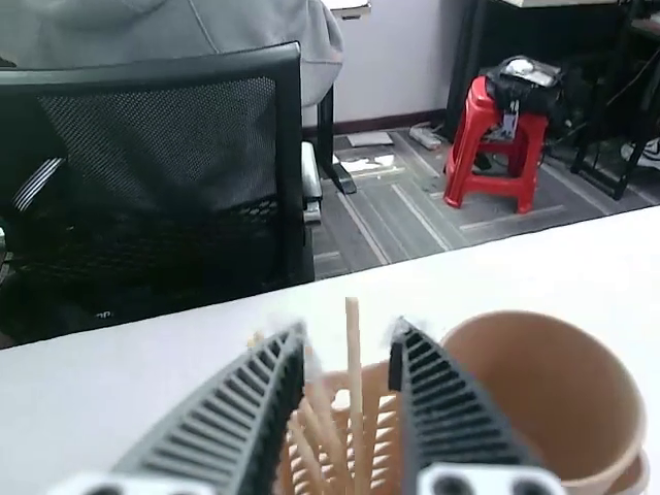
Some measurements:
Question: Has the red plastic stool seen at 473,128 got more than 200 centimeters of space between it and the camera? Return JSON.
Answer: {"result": false}

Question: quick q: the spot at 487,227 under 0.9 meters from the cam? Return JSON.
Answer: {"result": false}

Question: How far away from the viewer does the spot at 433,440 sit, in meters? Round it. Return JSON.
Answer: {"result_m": 0.08}

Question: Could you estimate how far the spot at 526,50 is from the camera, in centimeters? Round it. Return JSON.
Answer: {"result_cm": 160}

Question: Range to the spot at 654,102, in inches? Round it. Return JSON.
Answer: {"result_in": 60}

